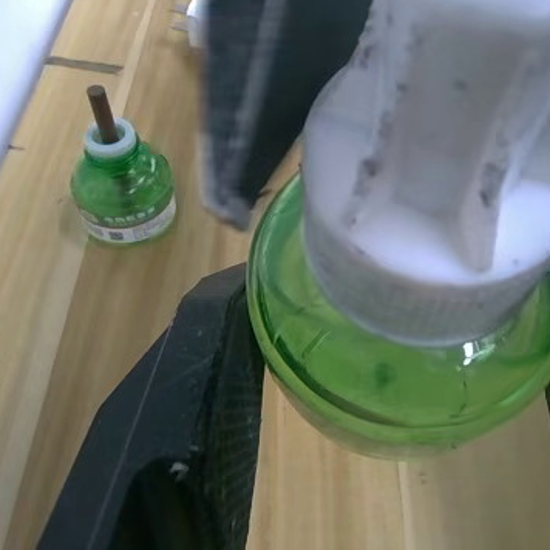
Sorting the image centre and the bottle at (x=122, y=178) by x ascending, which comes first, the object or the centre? The object.
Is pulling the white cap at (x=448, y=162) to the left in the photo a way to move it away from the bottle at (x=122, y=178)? No.
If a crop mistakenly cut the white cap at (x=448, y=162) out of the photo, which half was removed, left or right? Right.
